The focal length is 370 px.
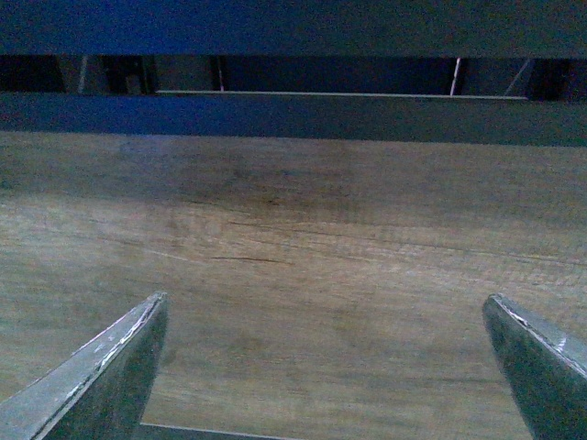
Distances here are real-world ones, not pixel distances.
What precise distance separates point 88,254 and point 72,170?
0.252 feet

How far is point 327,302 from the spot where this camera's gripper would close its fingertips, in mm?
213

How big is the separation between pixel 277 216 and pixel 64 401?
215mm

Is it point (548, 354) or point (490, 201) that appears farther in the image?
point (490, 201)

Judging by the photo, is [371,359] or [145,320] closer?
[145,320]

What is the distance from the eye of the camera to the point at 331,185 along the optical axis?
10.07 inches

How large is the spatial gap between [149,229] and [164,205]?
0.027 metres

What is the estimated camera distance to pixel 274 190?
0.858ft

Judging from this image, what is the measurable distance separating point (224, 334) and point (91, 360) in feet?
0.917

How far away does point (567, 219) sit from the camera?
251 millimetres

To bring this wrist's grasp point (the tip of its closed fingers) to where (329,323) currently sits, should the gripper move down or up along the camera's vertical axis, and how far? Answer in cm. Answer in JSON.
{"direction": "down", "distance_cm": 6.4}

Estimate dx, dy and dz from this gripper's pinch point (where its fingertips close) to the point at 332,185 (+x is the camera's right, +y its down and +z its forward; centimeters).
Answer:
(1.9, -5.0, 15.5)

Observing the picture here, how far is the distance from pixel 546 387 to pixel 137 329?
0.091 m

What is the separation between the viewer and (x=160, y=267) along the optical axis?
1.008 feet

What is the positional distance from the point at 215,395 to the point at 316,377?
11.4 centimetres

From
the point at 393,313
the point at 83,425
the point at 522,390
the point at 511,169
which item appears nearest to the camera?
the point at 83,425

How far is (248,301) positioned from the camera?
1.035ft

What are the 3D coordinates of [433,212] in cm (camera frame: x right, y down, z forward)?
(9.9, -0.9, 25.8)

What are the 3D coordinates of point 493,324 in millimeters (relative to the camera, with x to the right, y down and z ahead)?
(53, 27, 97)

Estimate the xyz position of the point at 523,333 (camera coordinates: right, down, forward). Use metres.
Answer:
(0.054, 0.025, 0.084)

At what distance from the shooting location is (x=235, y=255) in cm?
29.3

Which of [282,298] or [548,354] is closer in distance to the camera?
[548,354]

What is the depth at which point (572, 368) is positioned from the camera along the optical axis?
2.84 inches

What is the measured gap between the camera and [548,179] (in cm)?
23.9

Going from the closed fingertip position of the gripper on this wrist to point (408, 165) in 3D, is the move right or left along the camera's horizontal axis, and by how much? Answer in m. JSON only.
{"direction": "right", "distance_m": 0.069}

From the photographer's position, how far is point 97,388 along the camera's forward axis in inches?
2.72

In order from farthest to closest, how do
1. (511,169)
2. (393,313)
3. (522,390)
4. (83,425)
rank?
(393,313), (511,169), (522,390), (83,425)
